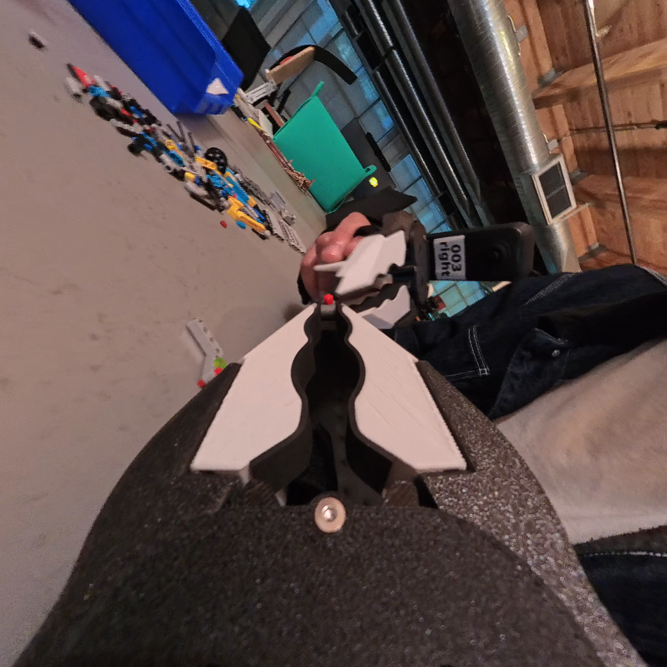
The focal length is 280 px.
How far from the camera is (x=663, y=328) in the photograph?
28.5 centimetres

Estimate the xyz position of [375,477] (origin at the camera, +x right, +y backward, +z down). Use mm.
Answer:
(11, -72, 37)

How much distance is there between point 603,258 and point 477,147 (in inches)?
100.47

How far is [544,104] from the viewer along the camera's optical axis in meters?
3.084

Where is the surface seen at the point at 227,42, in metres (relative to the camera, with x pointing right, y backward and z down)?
(-0.954, -2.523, -2.623)

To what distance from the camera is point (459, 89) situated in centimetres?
414.4

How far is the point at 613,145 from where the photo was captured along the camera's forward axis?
2.490 meters

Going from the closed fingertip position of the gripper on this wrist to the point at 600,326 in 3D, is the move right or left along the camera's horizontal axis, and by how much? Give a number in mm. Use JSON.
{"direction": "right", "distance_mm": 294}

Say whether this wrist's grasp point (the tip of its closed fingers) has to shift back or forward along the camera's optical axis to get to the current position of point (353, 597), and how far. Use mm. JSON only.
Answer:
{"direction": "back", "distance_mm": 111}

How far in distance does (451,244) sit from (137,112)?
0.351 m

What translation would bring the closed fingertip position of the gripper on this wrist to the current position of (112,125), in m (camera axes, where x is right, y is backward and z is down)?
(-0.201, -0.101, -0.174)

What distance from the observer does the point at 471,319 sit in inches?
17.56

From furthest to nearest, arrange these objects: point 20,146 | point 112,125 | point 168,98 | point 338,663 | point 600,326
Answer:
point 168,98
point 600,326
point 112,125
point 20,146
point 338,663

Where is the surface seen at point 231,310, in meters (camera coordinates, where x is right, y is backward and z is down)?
(-0.088, -0.242, -0.020)

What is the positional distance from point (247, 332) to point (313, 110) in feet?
4.367

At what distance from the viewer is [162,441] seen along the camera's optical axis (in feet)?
0.225

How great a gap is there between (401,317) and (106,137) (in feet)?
0.950

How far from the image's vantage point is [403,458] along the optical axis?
6.5 centimetres

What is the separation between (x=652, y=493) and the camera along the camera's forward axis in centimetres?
21.6

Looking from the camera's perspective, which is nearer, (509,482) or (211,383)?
(509,482)

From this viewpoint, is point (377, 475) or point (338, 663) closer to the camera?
point (338, 663)

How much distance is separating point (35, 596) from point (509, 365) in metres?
0.388

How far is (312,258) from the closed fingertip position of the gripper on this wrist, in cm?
12.6

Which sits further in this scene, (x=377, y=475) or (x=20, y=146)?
(x=20, y=146)

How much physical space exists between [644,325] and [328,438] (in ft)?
1.139

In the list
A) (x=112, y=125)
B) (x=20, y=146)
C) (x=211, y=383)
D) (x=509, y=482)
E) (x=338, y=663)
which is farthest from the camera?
(x=112, y=125)

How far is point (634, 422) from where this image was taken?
0.254m
